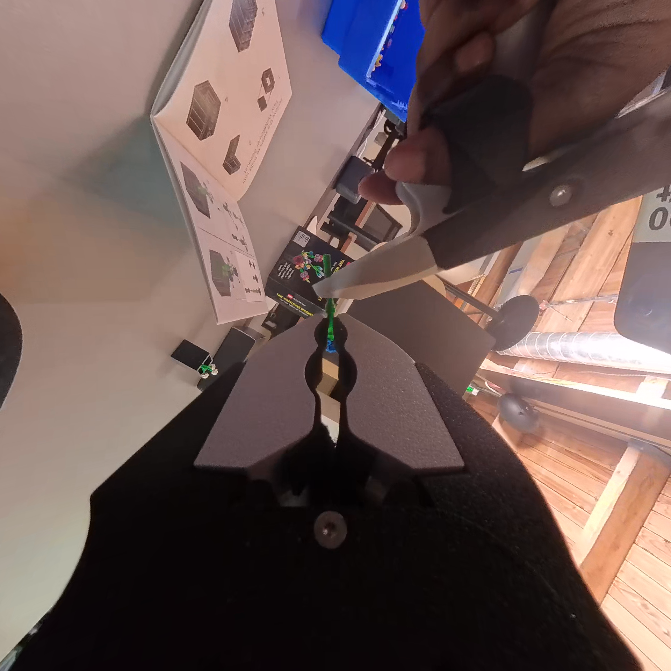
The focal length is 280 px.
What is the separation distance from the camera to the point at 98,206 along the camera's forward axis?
134 mm

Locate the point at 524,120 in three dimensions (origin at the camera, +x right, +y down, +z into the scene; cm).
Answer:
(5.3, -6.0, 7.9)

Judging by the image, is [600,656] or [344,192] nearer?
[600,656]

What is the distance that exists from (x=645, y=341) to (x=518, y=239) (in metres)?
0.100

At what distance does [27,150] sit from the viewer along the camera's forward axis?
0.322ft

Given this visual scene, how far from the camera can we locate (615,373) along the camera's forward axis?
244.6cm

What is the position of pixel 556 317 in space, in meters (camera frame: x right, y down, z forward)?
(2.483, -0.202, 3.157)

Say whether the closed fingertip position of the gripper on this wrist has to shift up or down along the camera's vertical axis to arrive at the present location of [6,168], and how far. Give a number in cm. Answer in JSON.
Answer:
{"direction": "up", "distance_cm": 4.9}

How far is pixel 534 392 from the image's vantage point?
235.1 cm

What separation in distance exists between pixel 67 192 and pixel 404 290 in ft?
2.042

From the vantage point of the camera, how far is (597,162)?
0.073m

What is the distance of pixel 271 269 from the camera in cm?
50.8

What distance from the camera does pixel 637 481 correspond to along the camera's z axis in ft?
6.352

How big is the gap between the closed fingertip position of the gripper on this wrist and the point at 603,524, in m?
2.844

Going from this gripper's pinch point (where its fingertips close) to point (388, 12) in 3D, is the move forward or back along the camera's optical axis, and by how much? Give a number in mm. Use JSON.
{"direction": "forward", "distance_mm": 57}

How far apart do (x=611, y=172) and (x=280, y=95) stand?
9.48 inches

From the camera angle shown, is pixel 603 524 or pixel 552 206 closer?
pixel 552 206

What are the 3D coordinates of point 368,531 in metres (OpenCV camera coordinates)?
(0.006, 0.035, 0.050)

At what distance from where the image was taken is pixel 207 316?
0.344m

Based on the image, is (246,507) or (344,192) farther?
(344,192)

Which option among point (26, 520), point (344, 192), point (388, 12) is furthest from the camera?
point (344, 192)

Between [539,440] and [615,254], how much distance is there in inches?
90.90

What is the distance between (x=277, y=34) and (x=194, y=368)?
290 millimetres

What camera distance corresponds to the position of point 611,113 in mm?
77

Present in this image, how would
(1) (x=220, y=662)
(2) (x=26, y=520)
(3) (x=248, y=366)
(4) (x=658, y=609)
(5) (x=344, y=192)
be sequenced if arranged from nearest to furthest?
(1) (x=220, y=662)
(3) (x=248, y=366)
(2) (x=26, y=520)
(5) (x=344, y=192)
(4) (x=658, y=609)

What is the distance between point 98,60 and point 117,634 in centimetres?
16.5

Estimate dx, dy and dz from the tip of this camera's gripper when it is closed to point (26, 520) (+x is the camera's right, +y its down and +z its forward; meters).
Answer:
(-0.245, 0.156, 0.080)
